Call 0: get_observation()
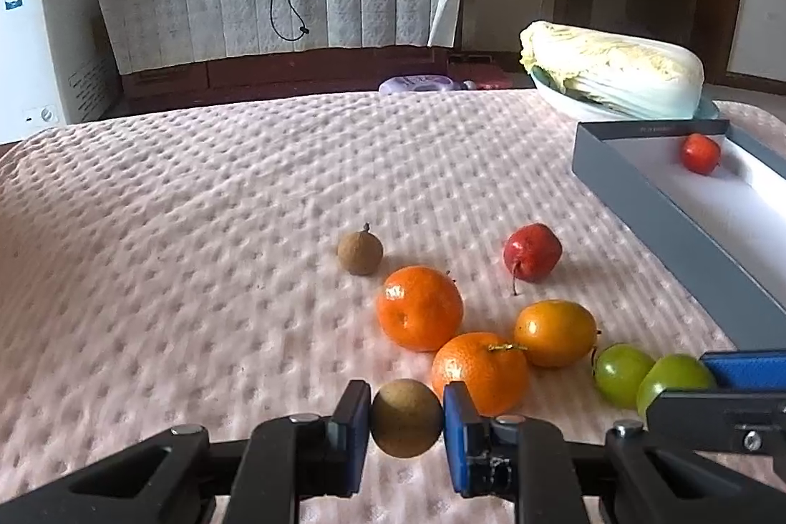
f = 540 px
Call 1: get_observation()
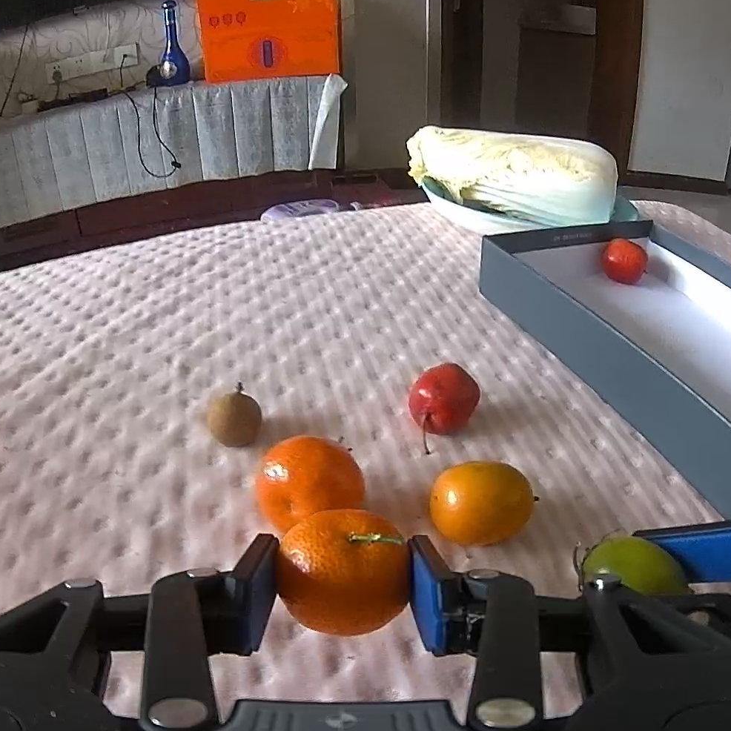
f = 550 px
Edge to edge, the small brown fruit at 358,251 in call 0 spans three centimetres.
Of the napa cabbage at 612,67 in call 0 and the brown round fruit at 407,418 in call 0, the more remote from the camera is the napa cabbage.
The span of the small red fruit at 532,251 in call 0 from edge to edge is three centimetres.
